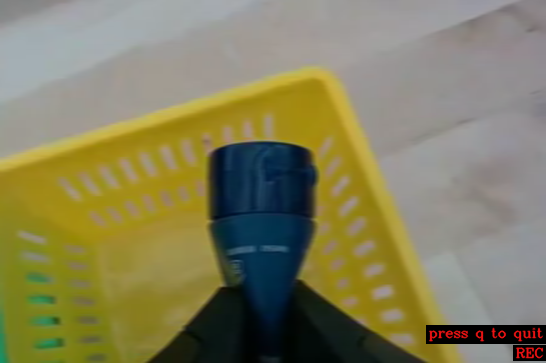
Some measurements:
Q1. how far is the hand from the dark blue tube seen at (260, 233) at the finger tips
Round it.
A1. Roughly 1 inch

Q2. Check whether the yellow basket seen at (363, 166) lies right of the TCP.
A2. Yes

